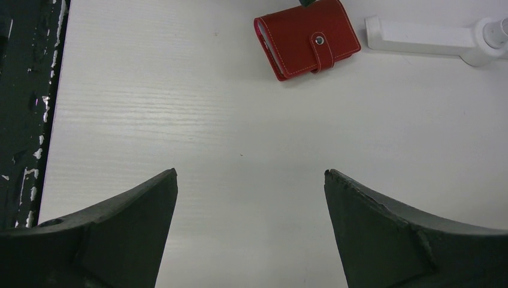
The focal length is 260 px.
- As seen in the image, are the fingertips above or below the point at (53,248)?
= above
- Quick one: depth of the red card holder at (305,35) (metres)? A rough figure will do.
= 0.28
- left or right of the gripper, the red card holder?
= right
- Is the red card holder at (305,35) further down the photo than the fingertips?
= no
